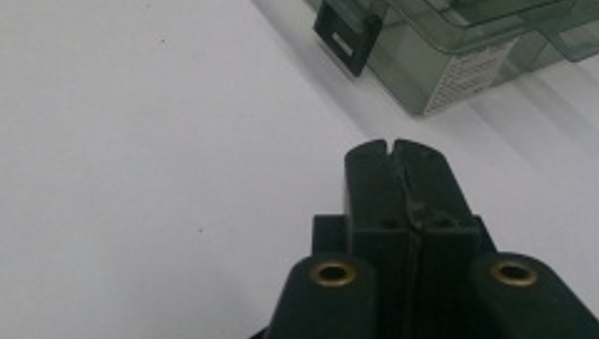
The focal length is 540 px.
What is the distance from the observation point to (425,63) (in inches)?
6.82

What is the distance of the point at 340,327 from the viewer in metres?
0.06

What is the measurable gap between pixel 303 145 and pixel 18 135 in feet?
0.27

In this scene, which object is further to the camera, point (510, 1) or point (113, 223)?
point (510, 1)

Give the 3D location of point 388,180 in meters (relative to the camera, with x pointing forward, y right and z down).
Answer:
(0.094, 0.016, 0.002)

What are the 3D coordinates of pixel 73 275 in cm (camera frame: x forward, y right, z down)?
(13.7, -5.4, 2.6)

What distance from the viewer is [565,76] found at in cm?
22.3

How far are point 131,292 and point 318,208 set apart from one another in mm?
55

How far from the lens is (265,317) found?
0.14 m

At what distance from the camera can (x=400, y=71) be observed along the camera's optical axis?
184 millimetres

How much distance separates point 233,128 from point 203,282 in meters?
0.05

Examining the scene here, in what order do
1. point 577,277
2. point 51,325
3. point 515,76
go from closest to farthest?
1. point 51,325
2. point 577,277
3. point 515,76

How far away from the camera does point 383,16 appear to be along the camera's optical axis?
0.583 feet

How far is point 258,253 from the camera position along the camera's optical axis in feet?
0.49

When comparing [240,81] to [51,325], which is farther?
[240,81]

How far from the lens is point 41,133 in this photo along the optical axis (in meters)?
0.16

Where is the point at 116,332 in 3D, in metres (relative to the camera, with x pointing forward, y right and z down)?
(0.130, -0.042, 0.038)

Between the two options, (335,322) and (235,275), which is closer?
(335,322)

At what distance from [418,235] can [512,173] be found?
0.12m

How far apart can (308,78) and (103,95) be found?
68 mm

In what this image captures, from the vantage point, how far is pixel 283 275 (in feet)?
0.48

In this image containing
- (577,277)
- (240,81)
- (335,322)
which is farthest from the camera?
(240,81)

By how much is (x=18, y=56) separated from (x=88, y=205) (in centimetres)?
6.3
